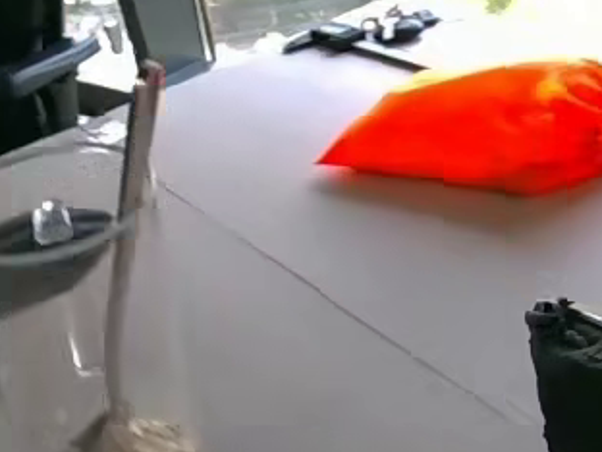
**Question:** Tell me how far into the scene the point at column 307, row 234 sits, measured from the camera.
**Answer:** 0.495 m

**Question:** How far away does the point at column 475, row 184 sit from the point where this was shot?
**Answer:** 0.506 m

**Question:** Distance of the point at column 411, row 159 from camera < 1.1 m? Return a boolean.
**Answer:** true

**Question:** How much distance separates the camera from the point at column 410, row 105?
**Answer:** 0.538 m

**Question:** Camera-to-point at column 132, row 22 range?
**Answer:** 1.131 m

